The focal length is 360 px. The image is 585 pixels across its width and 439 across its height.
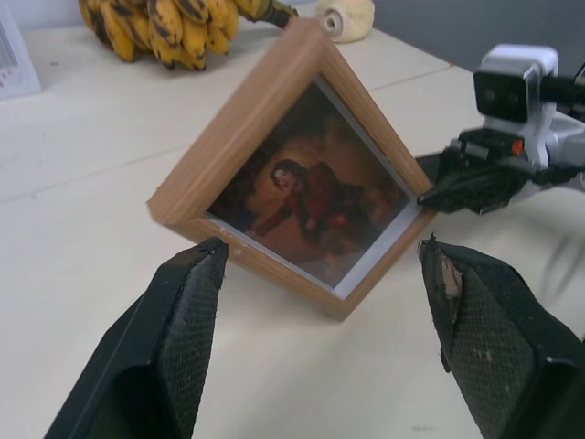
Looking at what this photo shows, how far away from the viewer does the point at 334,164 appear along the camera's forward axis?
19.4 centimetres

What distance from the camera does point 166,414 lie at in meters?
0.063

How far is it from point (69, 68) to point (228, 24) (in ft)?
0.709

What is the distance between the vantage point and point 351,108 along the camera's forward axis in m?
0.176

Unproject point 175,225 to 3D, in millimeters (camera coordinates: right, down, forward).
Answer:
(-51, 2, 155)

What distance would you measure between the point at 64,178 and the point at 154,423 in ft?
1.101

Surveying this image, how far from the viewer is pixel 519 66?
0.735ft

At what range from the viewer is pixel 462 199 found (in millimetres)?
241

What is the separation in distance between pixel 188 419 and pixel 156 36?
1.527ft

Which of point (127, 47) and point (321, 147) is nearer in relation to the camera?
point (321, 147)

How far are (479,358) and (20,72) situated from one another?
0.521 metres

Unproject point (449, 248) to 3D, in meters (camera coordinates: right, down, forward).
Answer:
(0.039, 0.007, 0.091)

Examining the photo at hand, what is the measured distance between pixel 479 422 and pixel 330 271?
6.43 inches

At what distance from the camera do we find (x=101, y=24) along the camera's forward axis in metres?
0.466

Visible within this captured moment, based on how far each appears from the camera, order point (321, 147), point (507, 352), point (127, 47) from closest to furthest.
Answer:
point (507, 352), point (321, 147), point (127, 47)

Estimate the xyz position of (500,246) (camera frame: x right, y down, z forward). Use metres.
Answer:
(0.195, 0.024, 0.337)

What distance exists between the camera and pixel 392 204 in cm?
23.5

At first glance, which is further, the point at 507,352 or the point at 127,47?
the point at 127,47

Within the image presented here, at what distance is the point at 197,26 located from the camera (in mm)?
447

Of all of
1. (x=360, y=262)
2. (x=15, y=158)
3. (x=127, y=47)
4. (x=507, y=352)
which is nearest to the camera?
(x=507, y=352)

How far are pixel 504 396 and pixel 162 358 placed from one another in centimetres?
6.1

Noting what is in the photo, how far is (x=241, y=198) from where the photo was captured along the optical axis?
0.568 feet

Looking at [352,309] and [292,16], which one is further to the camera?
[292,16]
